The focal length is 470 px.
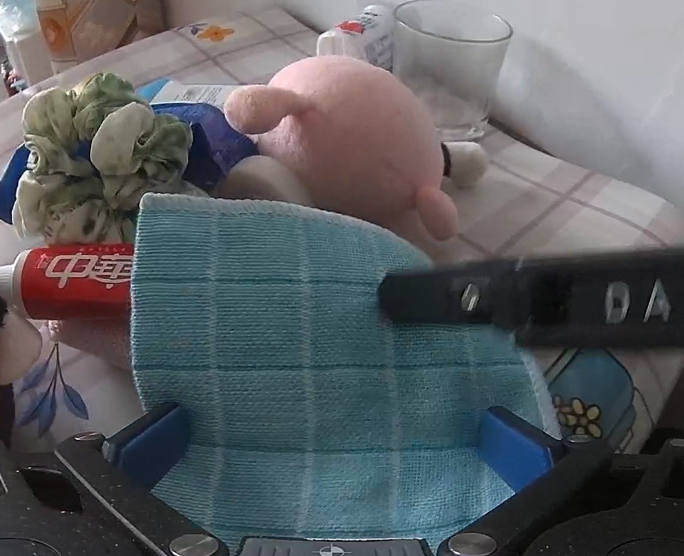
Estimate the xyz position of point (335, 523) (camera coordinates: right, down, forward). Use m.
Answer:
(-0.002, 0.069, 0.120)

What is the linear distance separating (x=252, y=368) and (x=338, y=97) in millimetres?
116

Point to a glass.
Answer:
(449, 62)

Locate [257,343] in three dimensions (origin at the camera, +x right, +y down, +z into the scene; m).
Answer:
(-0.024, 0.019, 0.132)

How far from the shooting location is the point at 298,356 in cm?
13.3

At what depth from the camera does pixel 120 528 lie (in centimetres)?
6.3

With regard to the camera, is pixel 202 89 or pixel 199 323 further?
pixel 202 89

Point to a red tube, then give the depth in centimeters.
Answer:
[76,288], 14.3 centimeters

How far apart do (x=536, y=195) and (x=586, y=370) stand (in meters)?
0.12

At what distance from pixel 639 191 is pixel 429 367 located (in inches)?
7.63

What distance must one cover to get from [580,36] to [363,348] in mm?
247

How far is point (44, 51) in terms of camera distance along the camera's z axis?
2.196ft

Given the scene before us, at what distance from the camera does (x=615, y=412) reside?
6.04 inches

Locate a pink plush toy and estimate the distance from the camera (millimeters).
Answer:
(350,136), 187 millimeters

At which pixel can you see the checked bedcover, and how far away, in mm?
[551, 199], 242 mm

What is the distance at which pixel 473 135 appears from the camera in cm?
29.0

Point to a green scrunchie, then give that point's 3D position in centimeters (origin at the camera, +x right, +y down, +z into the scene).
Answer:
(101, 155), at (-8.4, -4.4, 14.6)

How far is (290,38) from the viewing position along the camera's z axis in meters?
0.39

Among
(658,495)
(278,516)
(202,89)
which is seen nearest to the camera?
(658,495)

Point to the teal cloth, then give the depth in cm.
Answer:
(306, 338), 13.4 cm

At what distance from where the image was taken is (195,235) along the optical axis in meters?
0.14

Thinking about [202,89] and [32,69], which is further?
[32,69]

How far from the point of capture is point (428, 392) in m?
0.14
